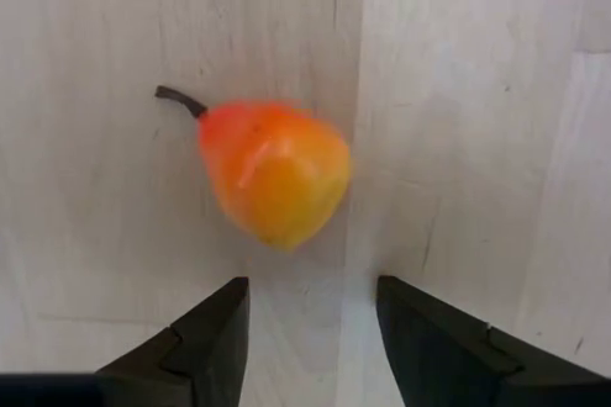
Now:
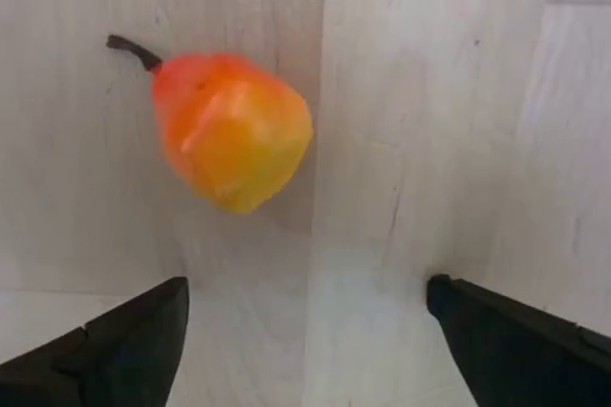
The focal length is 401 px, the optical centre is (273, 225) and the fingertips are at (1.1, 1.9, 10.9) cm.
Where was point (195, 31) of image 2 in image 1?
[237, 81]
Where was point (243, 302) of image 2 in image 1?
[276, 332]
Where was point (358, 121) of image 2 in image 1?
[390, 162]
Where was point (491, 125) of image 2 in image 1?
[522, 165]
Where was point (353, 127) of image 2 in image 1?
[385, 168]
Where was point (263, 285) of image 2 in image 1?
[300, 315]
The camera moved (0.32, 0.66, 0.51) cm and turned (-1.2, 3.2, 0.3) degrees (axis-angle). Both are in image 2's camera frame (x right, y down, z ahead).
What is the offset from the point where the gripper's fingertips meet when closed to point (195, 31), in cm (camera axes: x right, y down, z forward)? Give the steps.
In image 1: (237, 81)
Lens distortion: small
Without the rotation = (237, 81) rotated by (1.2, -3.2, -0.3) degrees = (213, 71)
Shift in y = 71 - 31 = 40 px
Pixels from centre = 71 - 225 = -154 px
Depth = (focal length * move down - pixels from centre * move ahead) / shift = (401 * 0.66 - (-154) * 0.51) / 40 = (264.66 - (-78.54)) / 40 = 343.2 / 40 = 8.6 cm
Right of the camera = (x - centre x) * depth / focal length = (195 - 273) * 8.6 / 401 = -1.7 cm
Down from the camera = (y - centre y) * depth / focal length = (31 - 225) * 8.6 / 401 = -4.2 cm
Offset = (right, down, depth) - fingertips = (-1.7, -4.2, 8.6) - (1.1, 1.9, 10.9) = (-2.8, -6.1, -2.3) cm
Is that point where the fingertips would close? no
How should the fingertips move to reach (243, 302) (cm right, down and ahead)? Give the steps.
In image 1: (276, 332)
Lens distortion: small
Without the rotation = (276, 332) rotated by (1.2, -3.2, -0.3) degrees = (254, 323)
Shift in y = 323 - 302 = 21 px
Pixels from centre = 323 - 225 = 98 px
Depth = (focal length * move down - pixels from centre * move ahead) / shift = (401 * 0.66 - 98 * 0.51) / 21 = (264.66 - 49.98) / 21 = 214.68 / 21 = 10.2 cm
Right of the camera = (x - centre x) * depth / focal length = (243 - 273) * 10.2 / 401 = -0.8 cm
Down from the camera = (y - centre y) * depth / focal length = (302 - 225) * 10.2 / 401 = 2.0 cm
Offset = (right, down, depth) - fingertips = (-0.8, 2.0, 10.2) - (1.1, 1.9, 10.9) = (-1.9, 0.1, -0.7) cm
Is that point where the fingertips would close? yes
